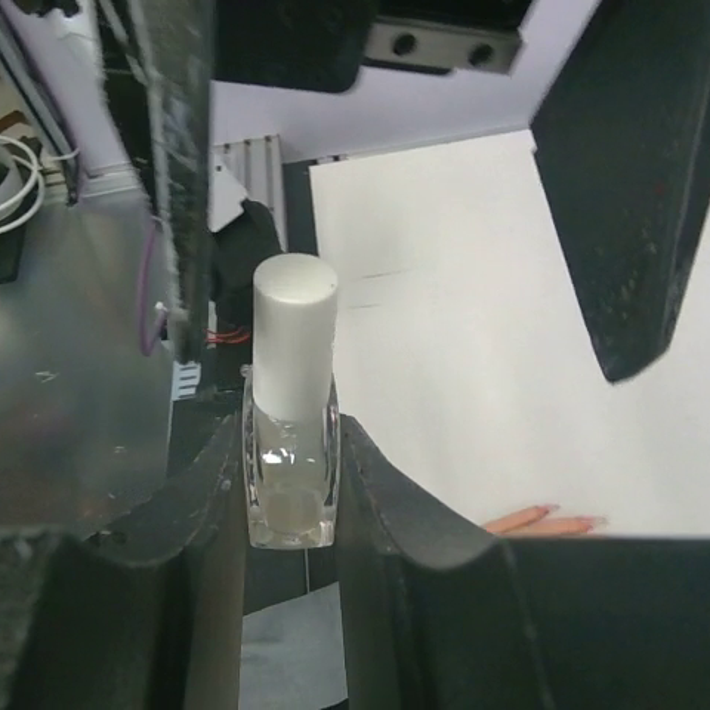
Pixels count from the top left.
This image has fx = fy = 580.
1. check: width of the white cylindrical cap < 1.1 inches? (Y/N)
Y.
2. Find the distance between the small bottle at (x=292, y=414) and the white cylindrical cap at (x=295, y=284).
About 1 inch.
